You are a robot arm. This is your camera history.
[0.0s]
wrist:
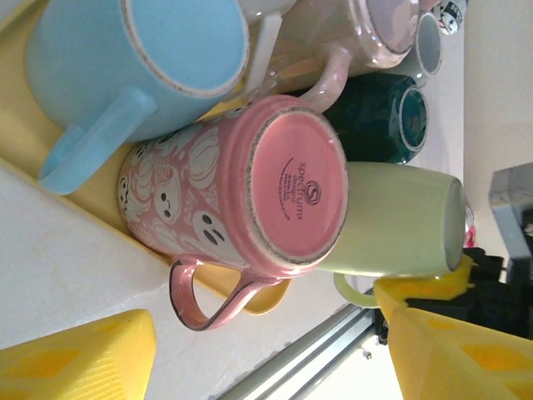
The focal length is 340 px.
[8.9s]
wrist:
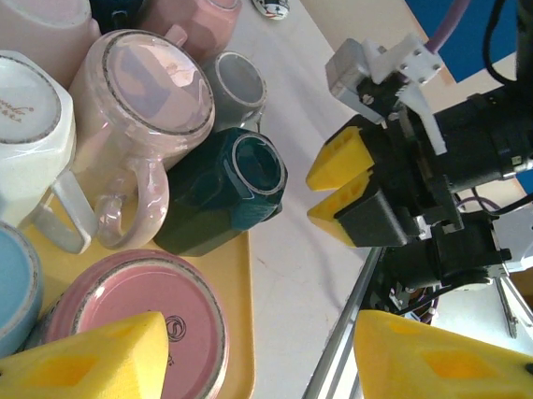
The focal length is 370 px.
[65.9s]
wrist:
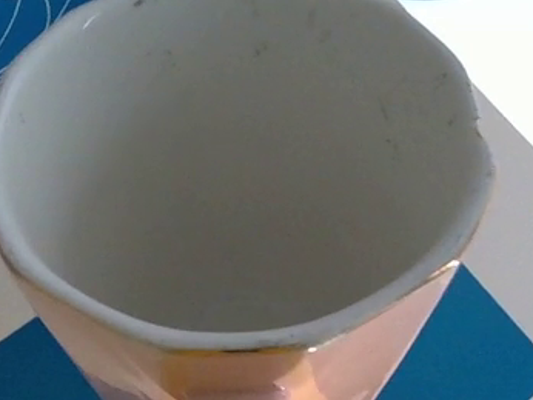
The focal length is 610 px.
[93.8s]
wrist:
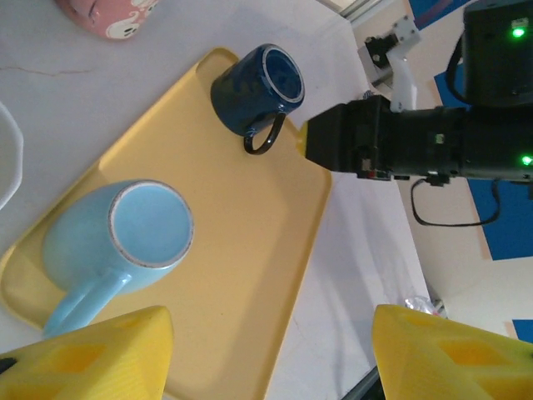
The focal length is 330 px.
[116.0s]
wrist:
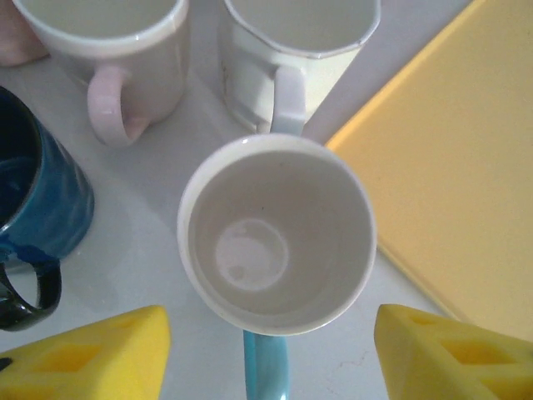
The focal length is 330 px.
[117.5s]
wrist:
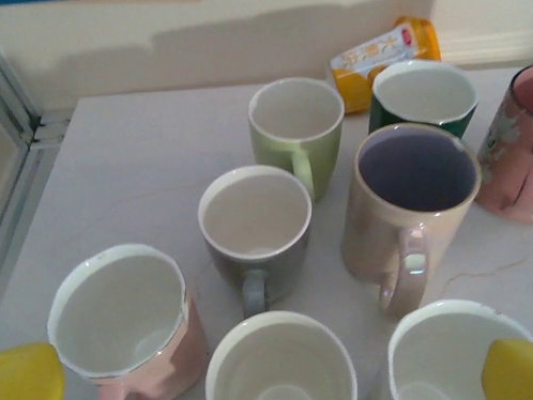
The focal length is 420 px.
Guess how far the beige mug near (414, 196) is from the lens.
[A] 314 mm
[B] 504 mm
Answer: A
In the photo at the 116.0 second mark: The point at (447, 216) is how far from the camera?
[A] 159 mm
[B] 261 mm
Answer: B
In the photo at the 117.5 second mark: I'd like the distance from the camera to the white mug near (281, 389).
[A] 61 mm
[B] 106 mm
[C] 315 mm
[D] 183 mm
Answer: C
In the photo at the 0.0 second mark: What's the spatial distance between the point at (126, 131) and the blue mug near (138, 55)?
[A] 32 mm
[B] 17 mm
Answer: A
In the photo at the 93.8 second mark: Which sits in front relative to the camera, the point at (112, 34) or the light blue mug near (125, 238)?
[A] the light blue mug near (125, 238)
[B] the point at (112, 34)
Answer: A
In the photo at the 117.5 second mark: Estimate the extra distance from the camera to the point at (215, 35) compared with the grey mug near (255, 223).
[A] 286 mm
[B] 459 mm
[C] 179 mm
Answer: C
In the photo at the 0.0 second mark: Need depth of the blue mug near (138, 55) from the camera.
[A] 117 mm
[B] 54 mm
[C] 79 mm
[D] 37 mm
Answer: A
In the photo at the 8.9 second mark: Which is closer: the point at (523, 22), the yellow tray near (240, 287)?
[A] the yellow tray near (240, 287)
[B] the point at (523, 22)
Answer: B
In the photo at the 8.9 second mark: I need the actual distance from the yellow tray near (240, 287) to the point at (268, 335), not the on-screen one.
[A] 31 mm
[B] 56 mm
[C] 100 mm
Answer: B
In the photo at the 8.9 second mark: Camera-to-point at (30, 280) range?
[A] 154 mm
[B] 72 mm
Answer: A
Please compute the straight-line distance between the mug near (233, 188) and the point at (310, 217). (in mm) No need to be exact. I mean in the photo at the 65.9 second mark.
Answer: 19 mm
